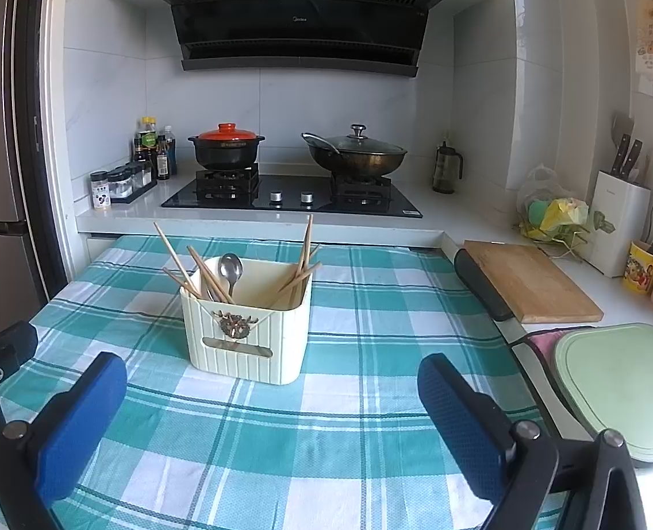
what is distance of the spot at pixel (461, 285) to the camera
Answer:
It's about 76.3 cm away.
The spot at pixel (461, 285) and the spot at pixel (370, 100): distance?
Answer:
Just about 86.3 cm.
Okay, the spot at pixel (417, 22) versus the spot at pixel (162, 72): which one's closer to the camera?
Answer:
The spot at pixel (417, 22) is closer to the camera.
